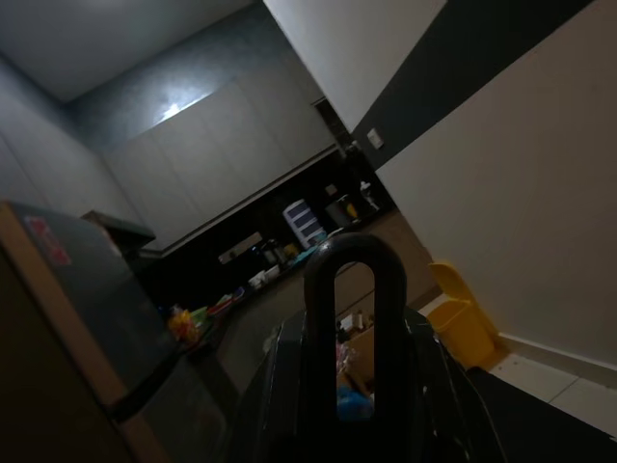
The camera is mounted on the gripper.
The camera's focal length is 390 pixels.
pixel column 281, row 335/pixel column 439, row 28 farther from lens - Pixel column 439, row 28.
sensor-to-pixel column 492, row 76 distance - 95cm.
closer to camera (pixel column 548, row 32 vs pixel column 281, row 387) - Pixel column 281, row 387.
